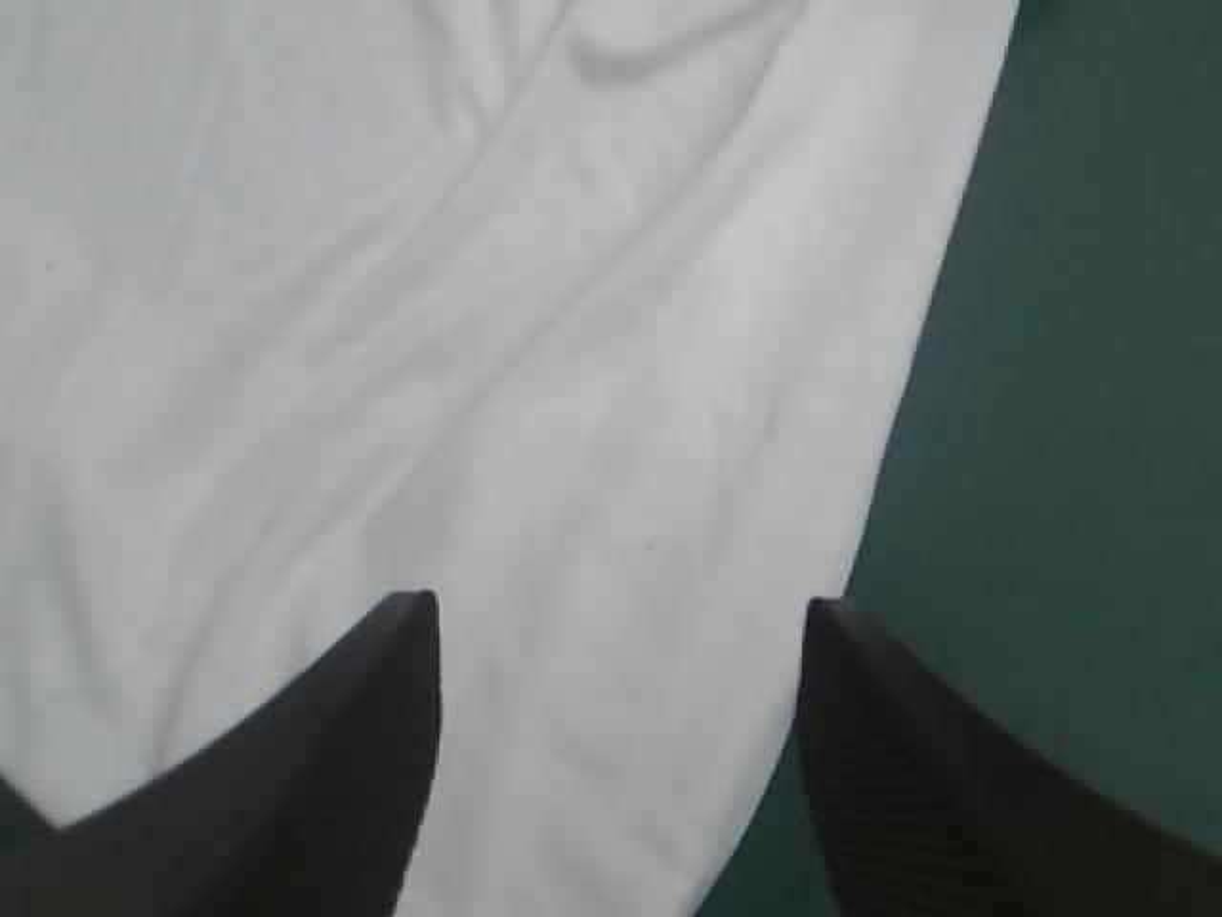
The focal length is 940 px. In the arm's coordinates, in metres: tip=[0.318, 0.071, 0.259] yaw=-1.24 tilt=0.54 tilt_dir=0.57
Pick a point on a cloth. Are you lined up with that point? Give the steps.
Cloth: at (516, 306)
Where the gripper would land: (689, 610)
Gap right in the image ≈ -0.059 m
Gap up in the image ≈ 0.099 m
Image right, in the arm's axes = (cos(yaw), sin(yaw)) = (cos(-1.24), sin(-1.24)) = (0.325, -0.946)
Image up, in the arm's axes = (-sin(yaw), cos(yaw)) = (0.946, 0.325)
Move = gap right * image right + gap up * image up = -0.059 * (0.325, -0.946) + 0.099 * (0.946, 0.325) = (0.074, 0.088) m
Target = tip + move = (0.318, 0.071) + (0.074, 0.088) = (0.392, 0.159) m
Length of the move = sqrt(0.074^2 + 0.088^2) = 0.115 m
Lined up (within 0.02 m)? 0.115 >= 0.02, so no
